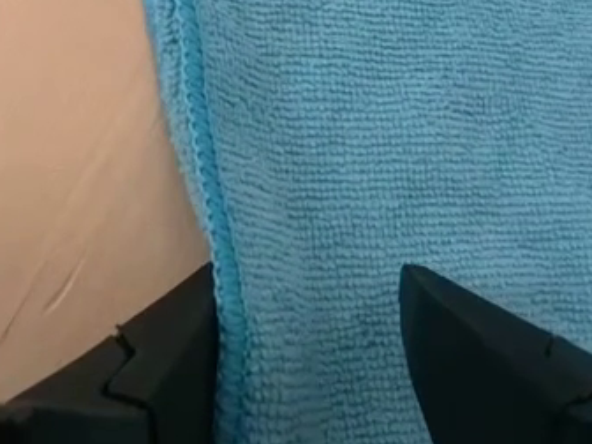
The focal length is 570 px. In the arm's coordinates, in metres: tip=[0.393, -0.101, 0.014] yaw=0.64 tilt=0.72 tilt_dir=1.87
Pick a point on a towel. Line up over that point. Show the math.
Towel: at (488, 51)
Where the gripper would land: (316, 288)
Gap right in the image: about 0.043 m
Gap up in the image: about 0.056 m
Image right, in the arm's axes = (cos(yaw), sin(yaw)) = (cos(0.64), sin(0.64)) = (0.802, 0.597)
Image up, in the arm's axes = (-sin(yaw), cos(yaw)) = (-0.597, 0.802)
Move = gap right * image right + gap up * image up = 0.043 * (0.802, 0.597) + 0.056 * (-0.597, 0.802) = (0.001, 0.071) m
New position = tip + move = (0.393, -0.101) + (0.001, 0.071) = (0.394, -0.030) m
Distance to move = sqrt(0.001^2 + 0.071^2) = 0.071 m
Lined up already (within 0.02 m)? 0.071 >= 0.02, so no
